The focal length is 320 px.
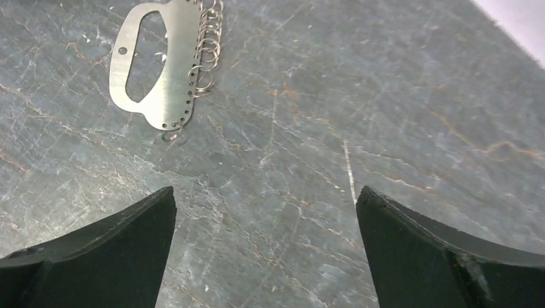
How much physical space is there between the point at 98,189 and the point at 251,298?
160 millimetres

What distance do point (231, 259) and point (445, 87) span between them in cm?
31.0

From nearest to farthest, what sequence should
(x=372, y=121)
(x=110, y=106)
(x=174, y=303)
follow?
(x=174, y=303)
(x=110, y=106)
(x=372, y=121)

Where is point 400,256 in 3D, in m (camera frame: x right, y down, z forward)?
(0.040, 0.032, 0.100)

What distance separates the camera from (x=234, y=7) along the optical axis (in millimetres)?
348

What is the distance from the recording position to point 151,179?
281 mm

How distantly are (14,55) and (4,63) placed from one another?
10 mm

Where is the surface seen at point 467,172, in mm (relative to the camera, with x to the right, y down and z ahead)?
(214, 20, 350)

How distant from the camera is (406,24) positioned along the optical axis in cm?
39.1

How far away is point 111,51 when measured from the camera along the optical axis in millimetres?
306

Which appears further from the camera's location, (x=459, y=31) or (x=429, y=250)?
(x=459, y=31)

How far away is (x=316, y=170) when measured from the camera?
0.314 m

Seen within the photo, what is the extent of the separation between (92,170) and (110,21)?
0.502ft

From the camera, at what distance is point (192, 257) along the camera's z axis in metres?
0.270

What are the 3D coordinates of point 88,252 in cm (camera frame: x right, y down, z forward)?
(-4.5, 2.4, 7.6)

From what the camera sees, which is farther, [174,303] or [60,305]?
[174,303]

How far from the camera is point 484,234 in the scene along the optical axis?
1.093 ft

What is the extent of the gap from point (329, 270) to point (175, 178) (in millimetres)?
163

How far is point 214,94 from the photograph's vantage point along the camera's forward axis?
315 millimetres

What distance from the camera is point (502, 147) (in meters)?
0.369

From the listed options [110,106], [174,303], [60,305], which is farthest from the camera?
[110,106]
